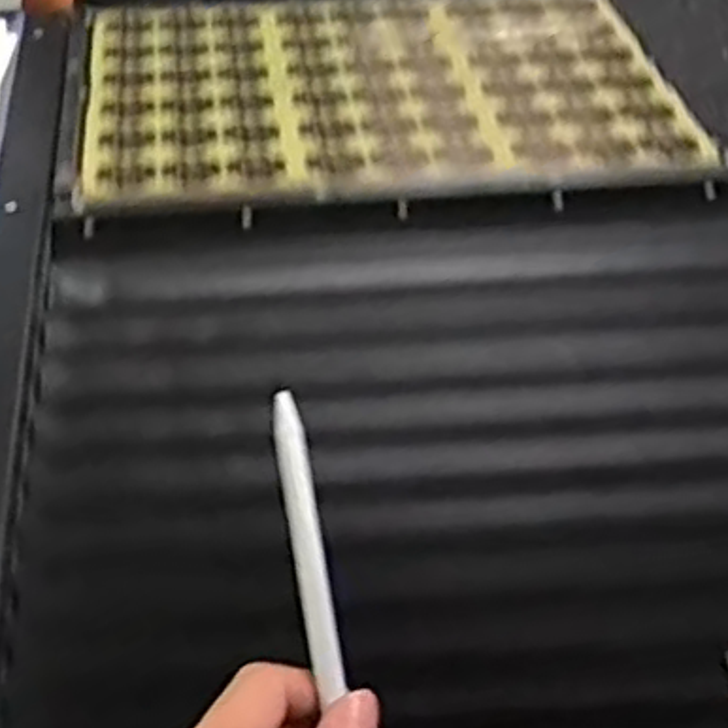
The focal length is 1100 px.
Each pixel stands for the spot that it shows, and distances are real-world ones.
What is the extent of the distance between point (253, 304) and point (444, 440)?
5.77 inches

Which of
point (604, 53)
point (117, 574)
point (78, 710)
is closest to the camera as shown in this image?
point (78, 710)

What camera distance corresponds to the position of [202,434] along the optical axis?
23.90 inches

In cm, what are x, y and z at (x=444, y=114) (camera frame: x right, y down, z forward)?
(5.9, -19.2, 85.5)

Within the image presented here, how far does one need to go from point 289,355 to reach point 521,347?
0.141 m

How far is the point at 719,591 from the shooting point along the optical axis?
578mm

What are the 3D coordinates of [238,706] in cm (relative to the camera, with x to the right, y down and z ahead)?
(-4.1, 11.0, 35.4)

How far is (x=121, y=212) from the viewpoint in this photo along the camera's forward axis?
2.438 ft

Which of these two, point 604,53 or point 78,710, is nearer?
point 78,710

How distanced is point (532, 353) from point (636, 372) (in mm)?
60

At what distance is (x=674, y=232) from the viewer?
30.85 inches

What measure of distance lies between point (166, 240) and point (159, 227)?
0.042 feet

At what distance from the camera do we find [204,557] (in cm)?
54.8

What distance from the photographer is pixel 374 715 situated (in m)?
0.372

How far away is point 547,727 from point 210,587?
167 millimetres

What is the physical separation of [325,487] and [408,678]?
0.136m

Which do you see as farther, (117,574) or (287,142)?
(287,142)

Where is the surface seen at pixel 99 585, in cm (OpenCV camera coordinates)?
(-13.1, 10.9, 53.4)

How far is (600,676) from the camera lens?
1.667 ft

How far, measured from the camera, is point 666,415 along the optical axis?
0.658 m

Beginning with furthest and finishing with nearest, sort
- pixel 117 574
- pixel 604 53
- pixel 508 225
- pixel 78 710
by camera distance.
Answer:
pixel 604 53
pixel 508 225
pixel 117 574
pixel 78 710

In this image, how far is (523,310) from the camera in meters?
0.697
